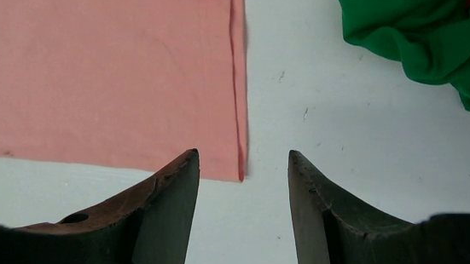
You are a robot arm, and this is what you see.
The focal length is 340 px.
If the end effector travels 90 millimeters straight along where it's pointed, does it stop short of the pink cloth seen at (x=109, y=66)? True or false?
True
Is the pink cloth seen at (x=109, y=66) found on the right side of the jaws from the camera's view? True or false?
False
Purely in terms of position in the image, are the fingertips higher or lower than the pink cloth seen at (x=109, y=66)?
Lower
